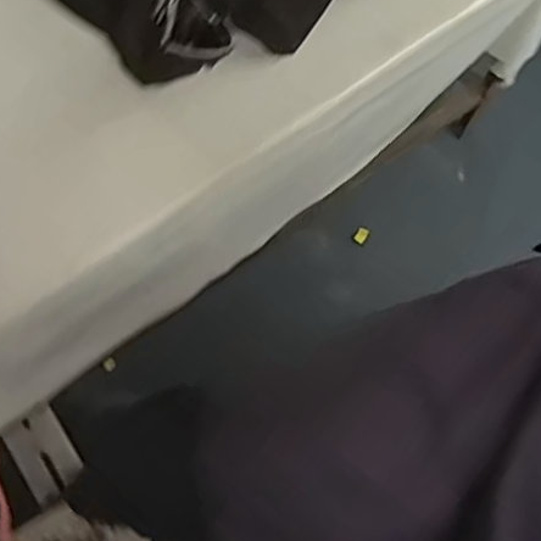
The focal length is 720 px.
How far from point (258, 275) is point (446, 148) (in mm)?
399

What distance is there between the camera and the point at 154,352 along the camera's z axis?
3.730 feet

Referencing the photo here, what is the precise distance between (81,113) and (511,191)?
82.8 cm

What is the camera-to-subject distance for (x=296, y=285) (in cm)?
118.5

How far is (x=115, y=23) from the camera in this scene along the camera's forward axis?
656 mm

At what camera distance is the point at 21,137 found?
2.212ft

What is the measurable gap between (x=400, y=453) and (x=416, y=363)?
6.2cm

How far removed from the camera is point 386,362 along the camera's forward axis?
0.52 m

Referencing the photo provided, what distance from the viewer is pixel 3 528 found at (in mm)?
459

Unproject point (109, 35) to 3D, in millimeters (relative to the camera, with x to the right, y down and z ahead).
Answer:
(-151, -221, 664)

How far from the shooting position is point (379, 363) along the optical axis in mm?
518

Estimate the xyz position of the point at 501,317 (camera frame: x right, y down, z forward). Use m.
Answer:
(0.164, 0.032, 0.515)

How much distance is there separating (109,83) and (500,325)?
1.346ft

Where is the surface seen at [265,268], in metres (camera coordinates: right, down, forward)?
(-0.009, -0.006, 1.168)

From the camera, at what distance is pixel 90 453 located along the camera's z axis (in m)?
1.05

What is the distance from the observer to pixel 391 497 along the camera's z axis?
493mm
